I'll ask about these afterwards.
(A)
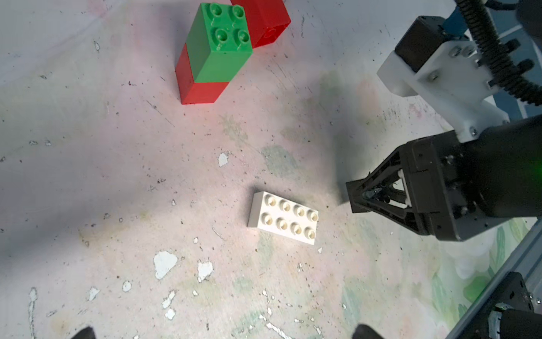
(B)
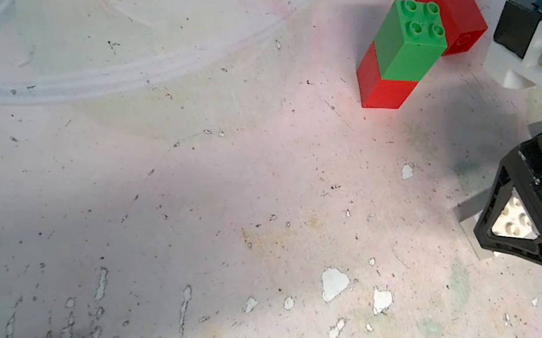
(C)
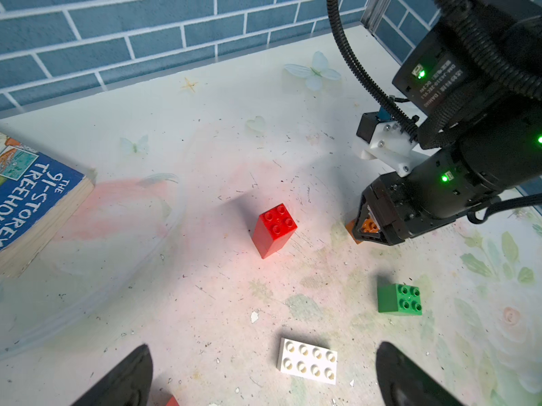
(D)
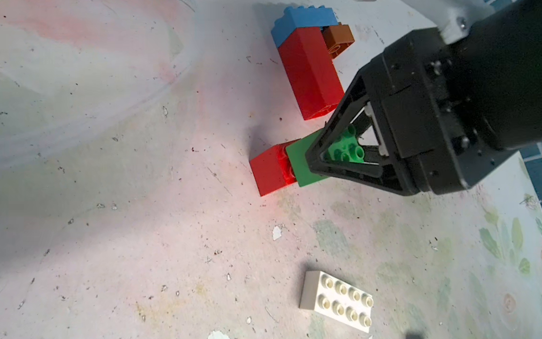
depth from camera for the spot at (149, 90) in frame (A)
209 mm
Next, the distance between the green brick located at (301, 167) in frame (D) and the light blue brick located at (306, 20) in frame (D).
159 mm
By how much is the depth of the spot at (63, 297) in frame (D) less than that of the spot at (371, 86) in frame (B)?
106 mm
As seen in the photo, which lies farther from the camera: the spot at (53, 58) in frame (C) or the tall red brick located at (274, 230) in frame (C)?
the spot at (53, 58) in frame (C)
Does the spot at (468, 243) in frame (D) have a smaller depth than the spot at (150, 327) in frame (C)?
no
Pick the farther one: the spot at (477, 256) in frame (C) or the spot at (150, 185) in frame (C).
the spot at (477, 256) in frame (C)
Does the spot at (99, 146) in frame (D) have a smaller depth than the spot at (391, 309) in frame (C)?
yes
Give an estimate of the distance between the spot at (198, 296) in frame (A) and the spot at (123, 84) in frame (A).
176 mm
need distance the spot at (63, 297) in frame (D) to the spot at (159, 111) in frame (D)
141 mm
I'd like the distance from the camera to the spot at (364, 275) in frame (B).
258 mm
